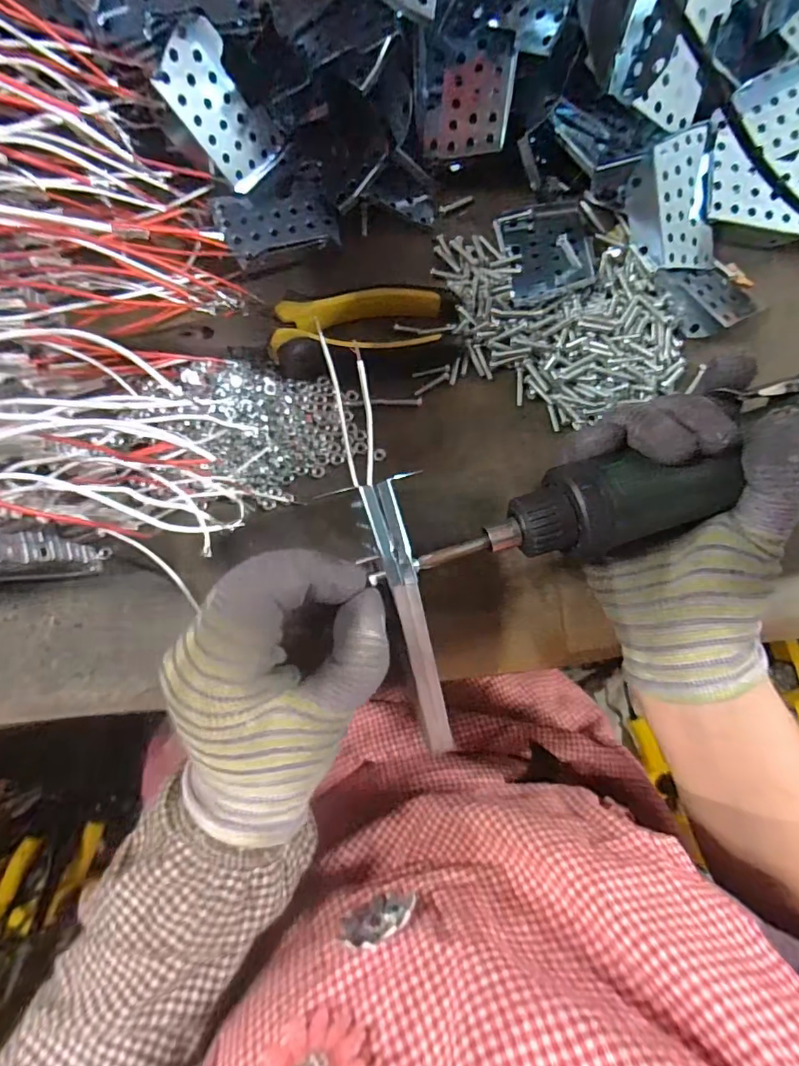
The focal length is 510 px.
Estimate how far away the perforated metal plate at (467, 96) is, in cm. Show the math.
Edge pixels: (469, 36), (469, 158)
Real size ≈ 6.5 cm
Apparent size = 158 - 36 = 122 px
Distance from the camera = focal length * real size / apparent size = 510 * 6.5 / 122 = 27.2 cm
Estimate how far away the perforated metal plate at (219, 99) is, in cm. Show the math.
Edge pixels: (170, 36), (271, 170)
Real size ≈ 8.6 cm
Apparent size = sqrt((271 - 170)^2 + (170 - 36)^2) = 168 px
Distance from the camera = focal length * real size / apparent size = 510 * 8.6 / 168 = 26.1 cm
